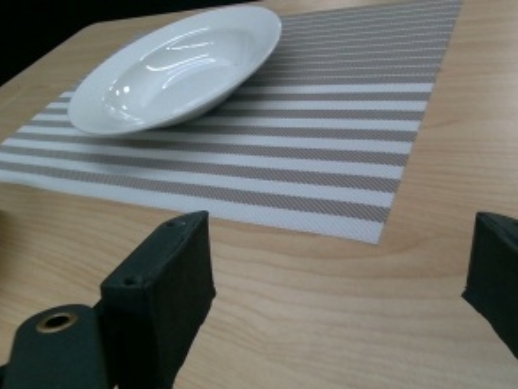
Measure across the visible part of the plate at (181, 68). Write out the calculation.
True span: about 20.0 cm
Edges: (72, 125), (279, 21)
Apparent span = sqrt((279 - 72)^2 + (125 - 21)^2) = 232 px
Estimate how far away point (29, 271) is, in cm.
27.1
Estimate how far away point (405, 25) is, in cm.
35.7
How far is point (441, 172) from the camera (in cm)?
22.8
